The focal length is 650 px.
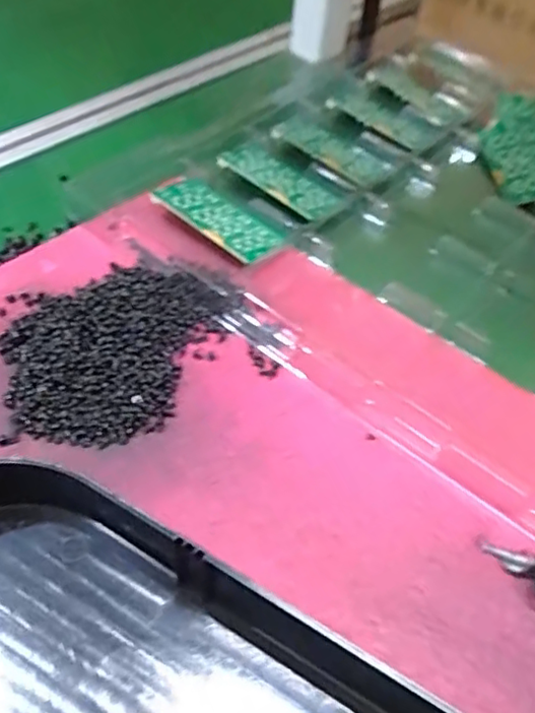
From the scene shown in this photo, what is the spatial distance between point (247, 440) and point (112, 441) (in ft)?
0.24

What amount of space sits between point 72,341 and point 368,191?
0.25 meters

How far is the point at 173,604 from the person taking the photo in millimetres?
288

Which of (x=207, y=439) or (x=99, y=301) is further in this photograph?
(x=99, y=301)

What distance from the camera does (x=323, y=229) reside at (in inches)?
18.00

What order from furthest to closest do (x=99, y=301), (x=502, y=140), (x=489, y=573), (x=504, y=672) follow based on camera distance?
(x=502, y=140) > (x=99, y=301) > (x=489, y=573) > (x=504, y=672)

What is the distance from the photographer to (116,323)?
38.5 centimetres

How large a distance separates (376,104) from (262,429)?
1.204ft

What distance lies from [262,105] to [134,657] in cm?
46.8

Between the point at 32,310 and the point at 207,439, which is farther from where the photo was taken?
the point at 32,310

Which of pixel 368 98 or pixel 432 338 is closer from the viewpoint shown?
pixel 432 338

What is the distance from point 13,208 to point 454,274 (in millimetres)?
316

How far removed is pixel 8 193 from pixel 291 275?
218 millimetres

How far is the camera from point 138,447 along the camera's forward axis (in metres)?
0.34

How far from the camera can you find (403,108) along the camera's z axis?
1.923ft

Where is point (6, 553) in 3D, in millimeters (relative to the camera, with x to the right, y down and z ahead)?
(-121, 91, 297)

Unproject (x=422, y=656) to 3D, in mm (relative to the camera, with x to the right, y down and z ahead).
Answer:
(69, 133, 285)

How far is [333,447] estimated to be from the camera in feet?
1.16

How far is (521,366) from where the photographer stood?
408 mm

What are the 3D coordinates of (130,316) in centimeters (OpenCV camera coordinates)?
(-8.2, -2.4, 38.9)

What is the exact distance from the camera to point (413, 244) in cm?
47.4

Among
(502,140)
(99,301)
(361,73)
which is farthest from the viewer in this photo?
(361,73)

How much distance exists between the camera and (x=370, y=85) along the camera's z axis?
0.61m
